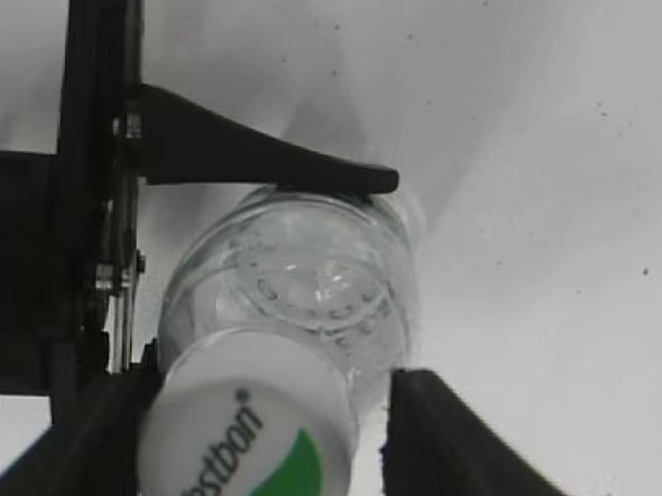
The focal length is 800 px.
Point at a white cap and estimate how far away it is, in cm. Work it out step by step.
Pixel: (248, 428)
Edges: (140, 433), (351, 465)
Size in the image = √((351 − 140)² + (465 − 433)²) = 213 px
Actual size ≈ 3.1 cm
Distance from the camera = focal length × actual size ÷ size in the image = 800 × 3.1 ÷ 213 = 11.6 cm
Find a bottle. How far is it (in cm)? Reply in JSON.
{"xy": [241, 311], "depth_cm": 16.6}
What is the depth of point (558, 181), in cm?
26.9
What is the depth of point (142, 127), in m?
0.201
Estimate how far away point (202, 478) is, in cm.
11.3
